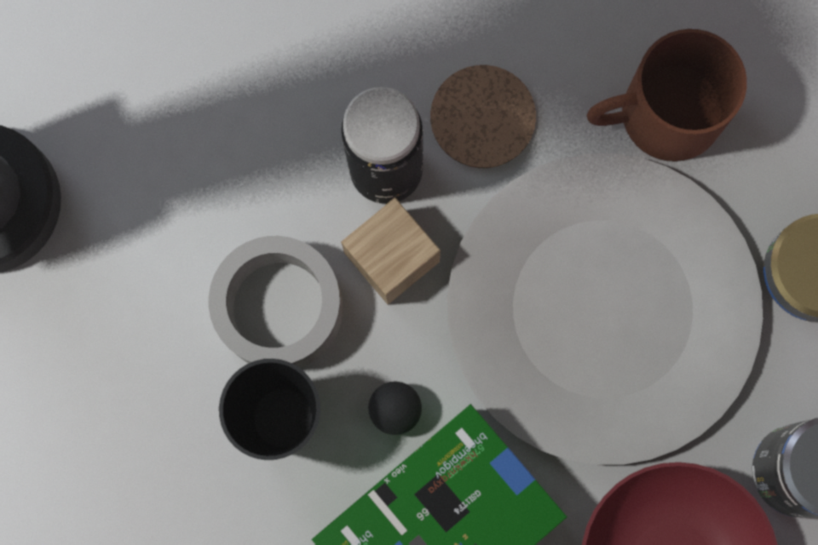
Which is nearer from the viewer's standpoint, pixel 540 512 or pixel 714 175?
pixel 540 512

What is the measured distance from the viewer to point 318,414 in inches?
42.13

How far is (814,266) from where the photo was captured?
115.8 centimetres

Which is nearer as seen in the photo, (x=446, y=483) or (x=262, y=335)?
(x=446, y=483)

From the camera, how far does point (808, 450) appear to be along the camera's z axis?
1060mm

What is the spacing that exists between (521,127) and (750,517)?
0.365 metres

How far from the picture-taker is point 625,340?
3.875 ft

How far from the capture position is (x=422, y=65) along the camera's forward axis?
4.019 ft

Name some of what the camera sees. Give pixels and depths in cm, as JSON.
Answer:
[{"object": "ball", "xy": [394, 408], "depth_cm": 113.5}]

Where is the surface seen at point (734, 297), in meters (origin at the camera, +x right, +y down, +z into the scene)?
(0.264, 0.020, 1.177)

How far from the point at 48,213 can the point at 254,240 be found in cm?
17.2

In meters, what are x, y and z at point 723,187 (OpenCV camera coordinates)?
(0.261, -0.070, 1.205)

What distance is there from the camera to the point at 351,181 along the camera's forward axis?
120.9 cm

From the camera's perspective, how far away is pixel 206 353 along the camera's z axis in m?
1.187

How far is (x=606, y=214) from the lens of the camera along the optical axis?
1.197 meters

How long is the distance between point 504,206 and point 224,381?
0.269 meters

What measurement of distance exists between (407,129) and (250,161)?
0.198m

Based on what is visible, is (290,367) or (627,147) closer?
(290,367)
